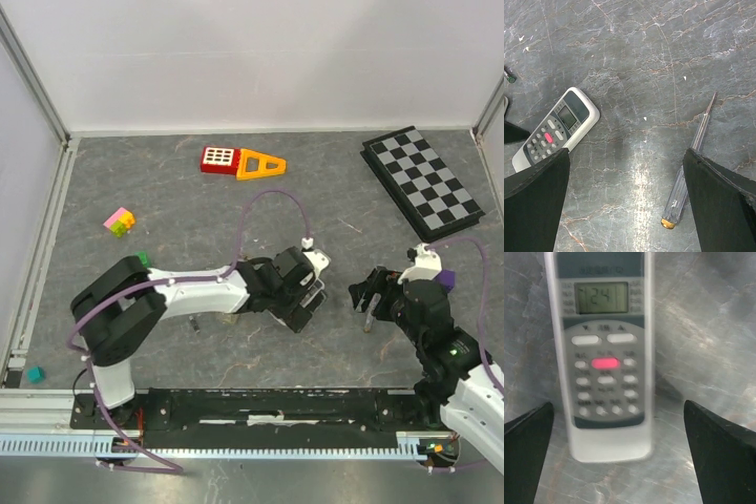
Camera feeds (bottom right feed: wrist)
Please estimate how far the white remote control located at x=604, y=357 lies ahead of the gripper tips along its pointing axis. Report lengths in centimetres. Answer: 0.9
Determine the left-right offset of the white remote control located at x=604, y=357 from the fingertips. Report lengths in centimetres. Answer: 0.7 left
